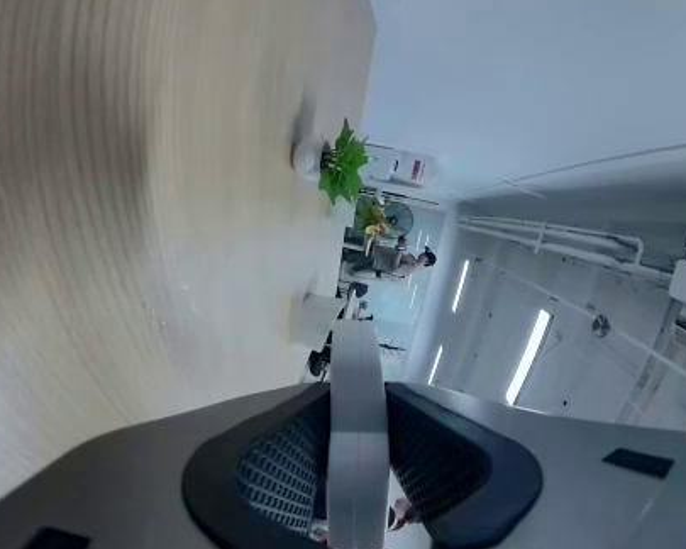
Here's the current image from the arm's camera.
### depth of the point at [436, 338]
594 cm

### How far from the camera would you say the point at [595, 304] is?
240 cm

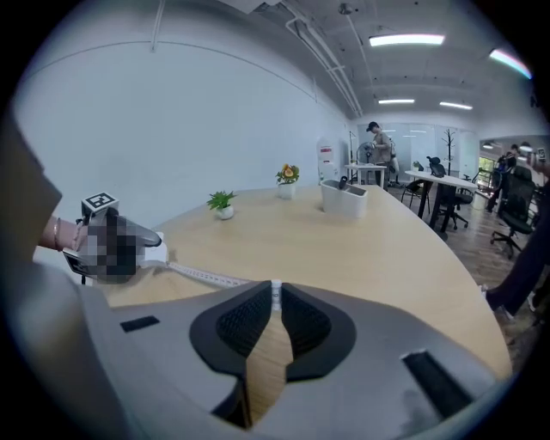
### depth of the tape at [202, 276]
18 cm

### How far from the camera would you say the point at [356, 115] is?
388 cm

